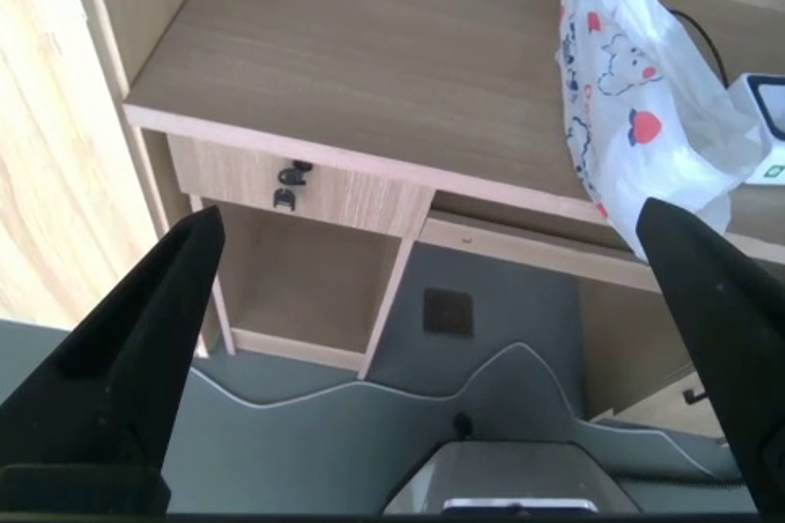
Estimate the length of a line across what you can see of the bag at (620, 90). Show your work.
Actual size ≈ 27.3 cm
Edges: (561, 13), (724, 226)
Size in pixels = √((724 - 561)² + (226 - 13)²) = 268 px
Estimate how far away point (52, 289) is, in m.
0.847
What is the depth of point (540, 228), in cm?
62.1
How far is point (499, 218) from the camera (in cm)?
61.7
